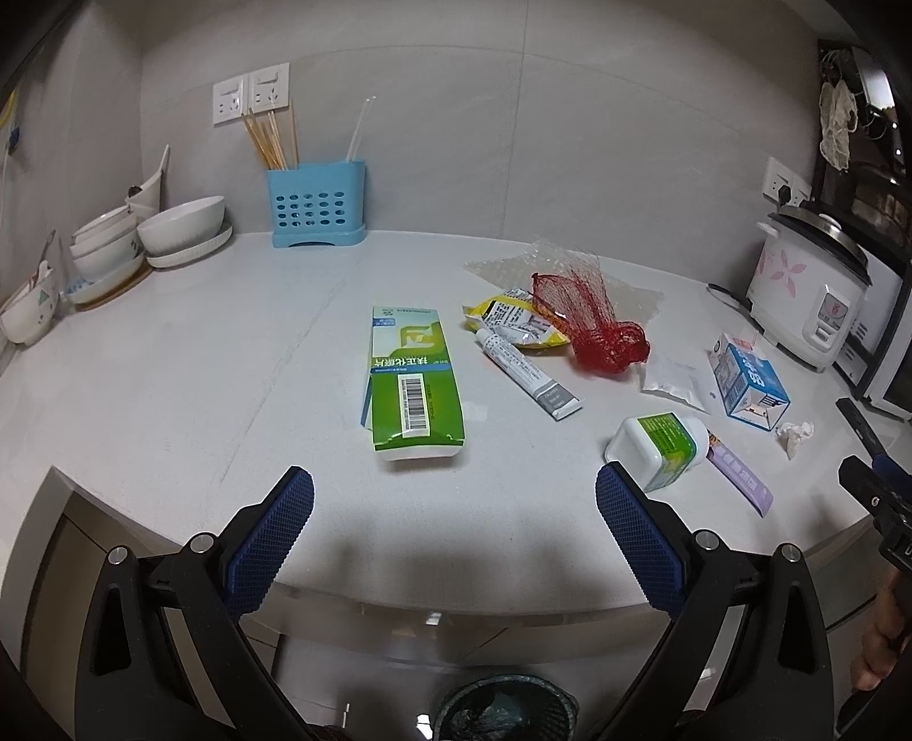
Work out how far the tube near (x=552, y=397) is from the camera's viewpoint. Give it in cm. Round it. Maybe 25 centimeters.
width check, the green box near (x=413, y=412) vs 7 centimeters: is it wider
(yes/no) no
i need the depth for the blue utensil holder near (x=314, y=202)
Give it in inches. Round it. I'd estimate 18 inches.
